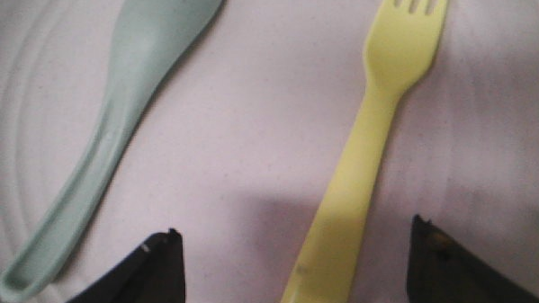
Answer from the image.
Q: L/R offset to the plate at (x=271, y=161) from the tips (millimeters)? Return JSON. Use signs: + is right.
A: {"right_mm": -9}
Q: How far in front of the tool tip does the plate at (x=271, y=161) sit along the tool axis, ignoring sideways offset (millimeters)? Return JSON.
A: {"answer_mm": 60}
